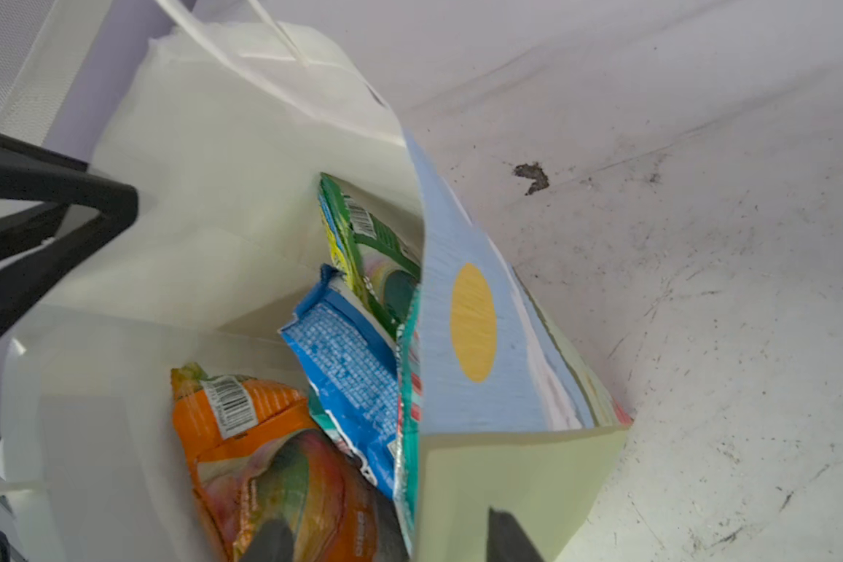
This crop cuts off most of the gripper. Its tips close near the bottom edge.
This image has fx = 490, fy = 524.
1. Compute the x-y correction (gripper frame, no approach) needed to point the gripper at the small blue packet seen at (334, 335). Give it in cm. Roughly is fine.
Left by 2 cm, down by 4 cm
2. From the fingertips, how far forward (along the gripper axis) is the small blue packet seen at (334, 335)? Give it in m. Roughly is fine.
~0.12 m
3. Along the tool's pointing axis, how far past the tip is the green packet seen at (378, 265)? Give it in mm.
~153 mm
